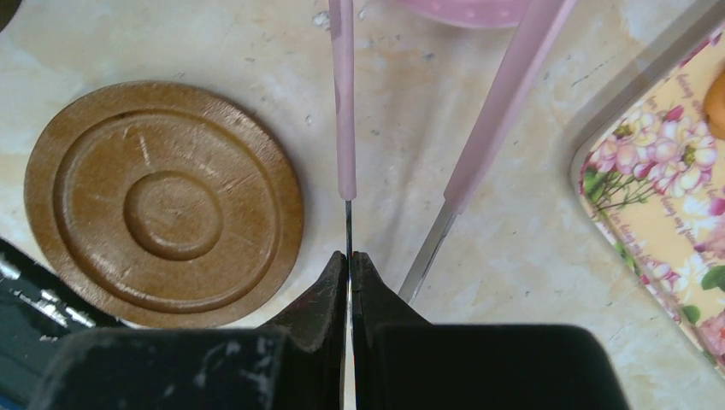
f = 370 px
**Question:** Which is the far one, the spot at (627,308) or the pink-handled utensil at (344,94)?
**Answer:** Of the spot at (627,308) and the pink-handled utensil at (344,94), the one sitting further away is the spot at (627,308).

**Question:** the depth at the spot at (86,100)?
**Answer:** Along the camera's viewing axis, the spot at (86,100) is 13.5 cm out.

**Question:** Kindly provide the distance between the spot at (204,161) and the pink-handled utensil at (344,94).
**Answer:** Measured point to point, the spot at (204,161) and the pink-handled utensil at (344,94) are 6.3 cm apart.

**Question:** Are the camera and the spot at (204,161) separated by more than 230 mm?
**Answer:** no

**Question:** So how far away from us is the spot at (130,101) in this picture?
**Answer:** The distance from the camera to the spot at (130,101) is 13.7 cm.

